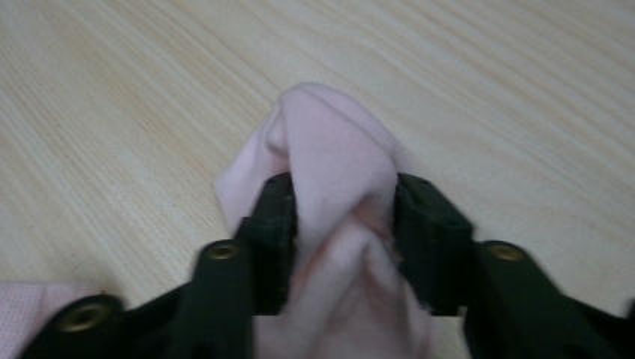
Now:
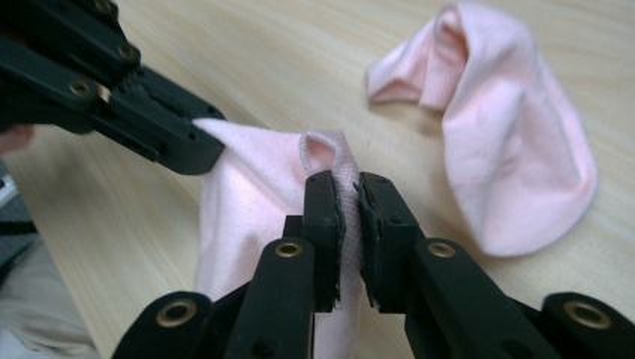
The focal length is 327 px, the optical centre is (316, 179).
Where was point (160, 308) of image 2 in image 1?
on the gripper
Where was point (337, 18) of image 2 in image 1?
[199, 40]
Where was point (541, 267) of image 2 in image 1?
out of view
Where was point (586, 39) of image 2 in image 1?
[508, 136]
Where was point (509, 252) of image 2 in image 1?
out of view
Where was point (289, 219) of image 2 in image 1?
moved
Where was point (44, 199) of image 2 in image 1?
out of view
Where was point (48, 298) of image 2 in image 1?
out of view
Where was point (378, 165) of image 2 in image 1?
hidden
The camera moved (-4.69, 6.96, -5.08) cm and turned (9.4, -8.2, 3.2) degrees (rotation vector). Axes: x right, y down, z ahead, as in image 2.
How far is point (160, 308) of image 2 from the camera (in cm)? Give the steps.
In image 1: it moves with the camera, so can't triangulate
Depth ≈ 5.5 cm
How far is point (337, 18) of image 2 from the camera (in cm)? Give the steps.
In image 1: (199, 40)
Lens distortion: small
Without the rotation = (199, 40) rotated by (-9.4, 8.2, -3.2) degrees = (249, 109)
Disparity in y = 109 - 18 = 91 px
Pixels from centre = 109 - 179 = -70 px
Depth = (focal length × move down - pixels from centre × move ahead) / disparity = (327 × 6.96 - (-70) × (-5.08)) / 91 = (2275.92 - 355.6) / 91 = 1920.32 / 91 = 21.1 cm
